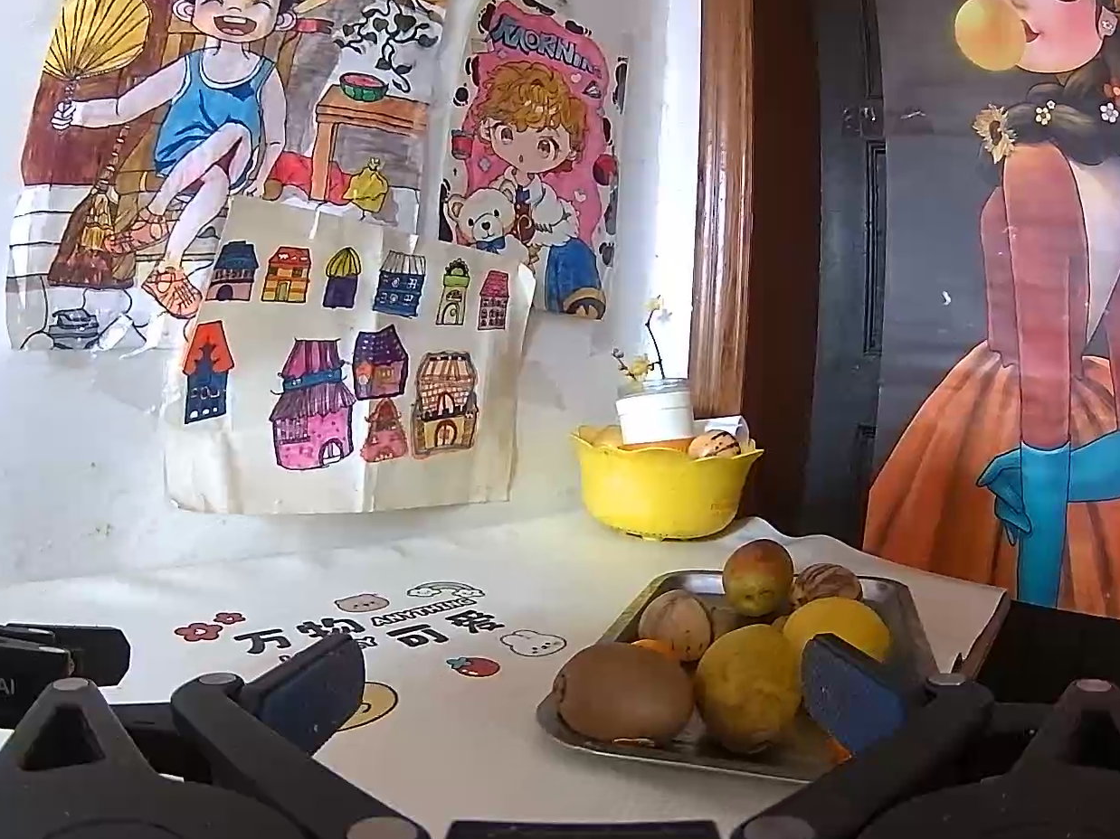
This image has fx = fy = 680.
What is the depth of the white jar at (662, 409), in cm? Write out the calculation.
Real size ≈ 7.7 cm
Edge pixels: (618, 414), (691, 406)
Size in the image = sqrt((691 - 618)^2 + (414 - 406)^2) = 73 px
Depth = focal length * real size / size in the image = 680 * 7.7 / 73 = 71.7 cm
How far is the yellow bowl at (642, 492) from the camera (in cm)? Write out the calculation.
Real size ≈ 16.5 cm
Edge pixels: (581, 477), (740, 498)
Size in the image = sqrt((740 - 581)^2 + (498 - 477)^2) = 160 px
Depth = focal length * real size / size in the image = 680 * 16.5 / 160 = 70.1 cm
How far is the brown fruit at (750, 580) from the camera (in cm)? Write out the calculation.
Real size ≈ 5.2 cm
Edge pixels: (724, 589), (793, 567)
Size in the image = sqrt((793 - 724)^2 + (589 - 567)^2) = 72 px
Depth = focal length * real size / size in the image = 680 * 5.2 / 72 = 49.1 cm
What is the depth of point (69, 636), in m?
0.145
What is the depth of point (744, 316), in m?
0.772
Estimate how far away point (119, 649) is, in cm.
16.7
